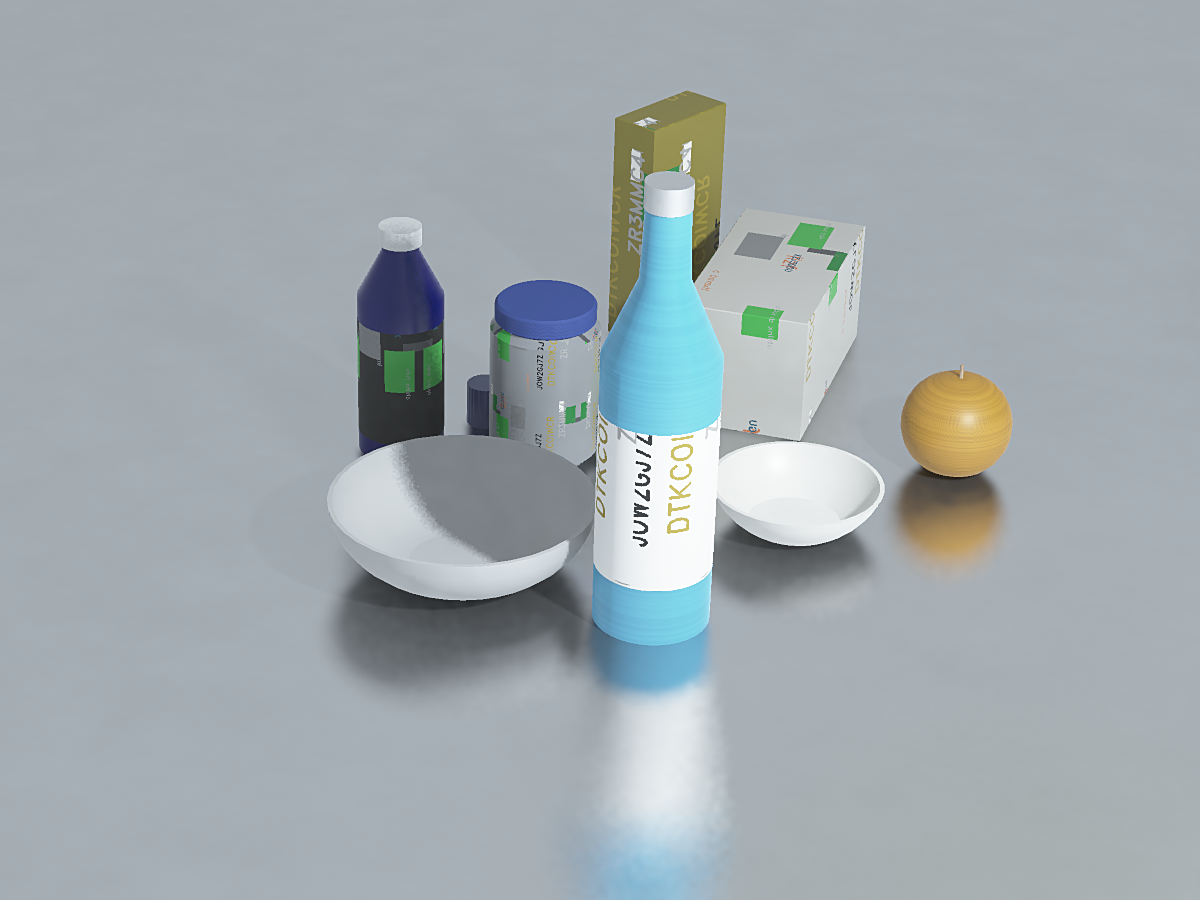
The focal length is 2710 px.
[request] camera to the bottle at pixel (400, 342) distance pls
[A] 3.24 metres
[B] 1.87 metres
[reply] B
[request] The point at (368, 367) or the point at (677, 236), farther from camera?
[A] the point at (677, 236)
[B] the point at (368, 367)
[reply] B
[request] Please report the distance between the lens and the bowl at pixel (462, 514).
[A] 1.84 metres
[B] 3.62 metres
[C] 0.94 metres
[D] 0.48 metres
[reply] A
